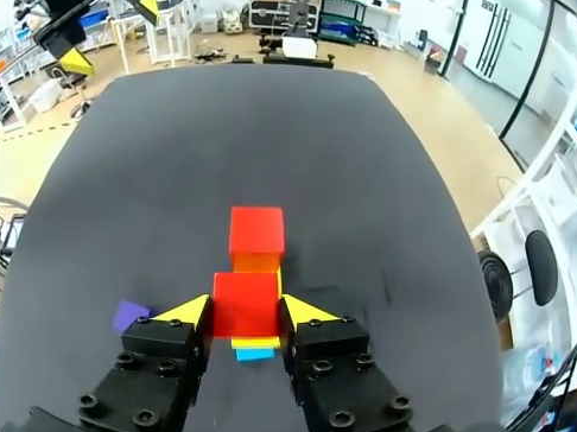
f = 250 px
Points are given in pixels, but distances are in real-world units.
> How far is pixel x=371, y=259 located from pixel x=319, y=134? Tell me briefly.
Somewhere around 21.9 centimeters.
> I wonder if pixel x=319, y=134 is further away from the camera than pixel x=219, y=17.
Nope
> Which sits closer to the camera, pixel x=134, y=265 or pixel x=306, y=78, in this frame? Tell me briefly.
Pixel x=134, y=265 is closer to the camera.
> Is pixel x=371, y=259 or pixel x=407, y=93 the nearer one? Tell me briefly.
Pixel x=371, y=259 is the nearer one.
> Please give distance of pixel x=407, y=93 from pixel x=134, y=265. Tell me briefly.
About 299.3 centimeters.
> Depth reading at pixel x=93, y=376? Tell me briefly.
Looks like 15.0 centimeters.
